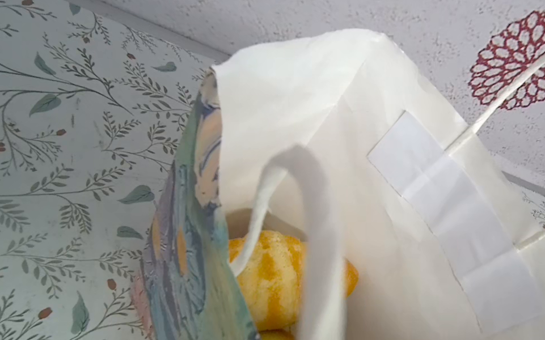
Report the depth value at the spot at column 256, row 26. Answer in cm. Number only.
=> 55.1
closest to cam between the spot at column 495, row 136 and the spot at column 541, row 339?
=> spot at column 541, row 339
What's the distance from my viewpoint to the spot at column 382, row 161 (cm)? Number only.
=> 23.3
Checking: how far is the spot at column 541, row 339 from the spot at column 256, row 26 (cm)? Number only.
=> 48.6
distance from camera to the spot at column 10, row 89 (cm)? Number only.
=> 42.3
